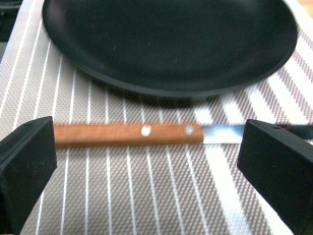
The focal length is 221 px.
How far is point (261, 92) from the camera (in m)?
0.171
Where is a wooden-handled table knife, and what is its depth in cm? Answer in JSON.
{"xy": [135, 134], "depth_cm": 13.6}
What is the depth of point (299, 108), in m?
0.163
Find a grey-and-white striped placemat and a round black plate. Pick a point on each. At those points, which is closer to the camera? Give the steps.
Grey-and-white striped placemat: at (139, 198), depth: about 12.6 cm
Round black plate: at (176, 41), depth: about 19.5 cm
Depths: 12.6 < 19.5
Closer: grey-and-white striped placemat
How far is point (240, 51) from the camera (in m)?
0.186
